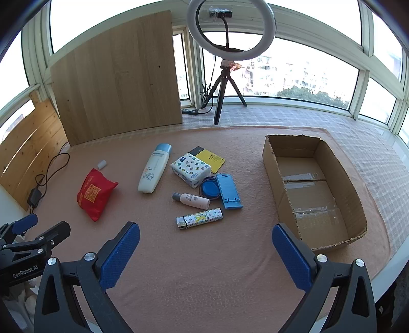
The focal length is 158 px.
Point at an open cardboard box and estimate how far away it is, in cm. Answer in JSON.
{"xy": [272, 176], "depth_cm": 29.5}
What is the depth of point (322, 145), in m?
0.311
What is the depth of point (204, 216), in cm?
27.0
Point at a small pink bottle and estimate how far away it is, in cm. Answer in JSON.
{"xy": [191, 200], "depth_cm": 28.5}
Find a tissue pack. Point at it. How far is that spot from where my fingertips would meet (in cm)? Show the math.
Where the fingertips would meet: pixel (206, 221), depth ≈ 12.9 cm
Tissue pack: pixel (191, 167), depth ≈ 32.5 cm
Ahead = object depth − fingertip depth = 32.5 − 12.9 = 19.6 cm
Right of the fingertips ≈ -2.9 cm
Down from the fingertips ≈ -5.8 cm
Straight-line distance = √(ahead² + right² + down²) = √(19.6² + (-2.9)² + (-5.8)²) = 20.6 cm
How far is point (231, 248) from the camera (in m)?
0.238
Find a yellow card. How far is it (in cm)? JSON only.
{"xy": [211, 159], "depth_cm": 37.6}
